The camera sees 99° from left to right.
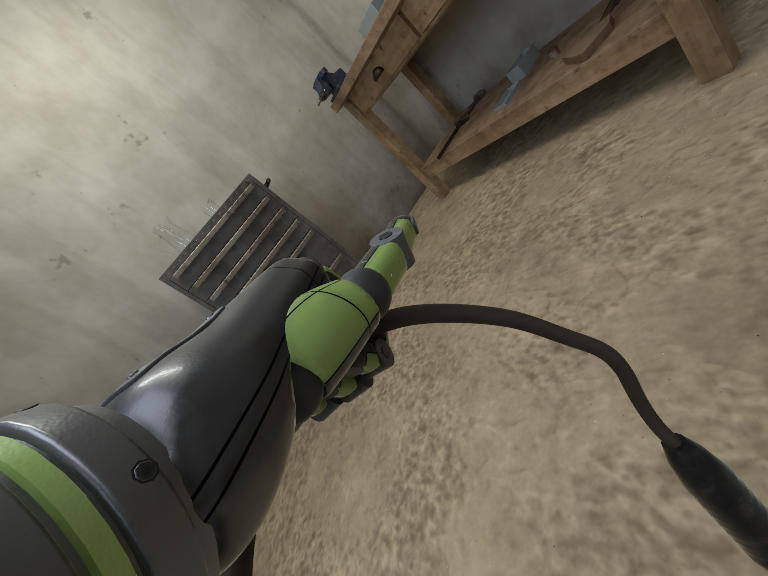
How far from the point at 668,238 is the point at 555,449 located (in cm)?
54.0

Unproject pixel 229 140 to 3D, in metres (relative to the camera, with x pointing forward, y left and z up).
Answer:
(2.074, 0.979, 0.934)

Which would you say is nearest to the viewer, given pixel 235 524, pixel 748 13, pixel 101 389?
pixel 235 524

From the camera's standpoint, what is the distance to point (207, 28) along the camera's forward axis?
2.025 m

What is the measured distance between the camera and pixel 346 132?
2.388 meters

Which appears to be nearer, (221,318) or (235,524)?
(235,524)

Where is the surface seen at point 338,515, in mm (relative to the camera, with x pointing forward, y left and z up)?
(1057, 147, -734)

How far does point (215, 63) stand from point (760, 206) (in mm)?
2588

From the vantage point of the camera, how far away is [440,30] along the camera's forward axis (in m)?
1.834

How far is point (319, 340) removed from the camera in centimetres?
9.9

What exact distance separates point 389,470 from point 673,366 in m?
0.771

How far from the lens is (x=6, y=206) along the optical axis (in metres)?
1.659

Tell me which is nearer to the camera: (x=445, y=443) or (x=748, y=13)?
(x=445, y=443)

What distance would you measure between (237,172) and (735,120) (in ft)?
7.336

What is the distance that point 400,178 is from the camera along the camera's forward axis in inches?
101.05

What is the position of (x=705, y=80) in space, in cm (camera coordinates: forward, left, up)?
(94.3, -92.6, 59.7)

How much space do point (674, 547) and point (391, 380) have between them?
92.3cm

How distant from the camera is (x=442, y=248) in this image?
169.0cm

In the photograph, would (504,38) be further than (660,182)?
Yes

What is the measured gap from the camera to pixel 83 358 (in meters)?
1.781

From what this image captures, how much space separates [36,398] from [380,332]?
2.444 metres

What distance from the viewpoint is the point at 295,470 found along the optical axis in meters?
1.472

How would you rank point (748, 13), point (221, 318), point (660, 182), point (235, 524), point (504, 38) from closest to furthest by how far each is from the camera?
point (235, 524)
point (221, 318)
point (660, 182)
point (748, 13)
point (504, 38)
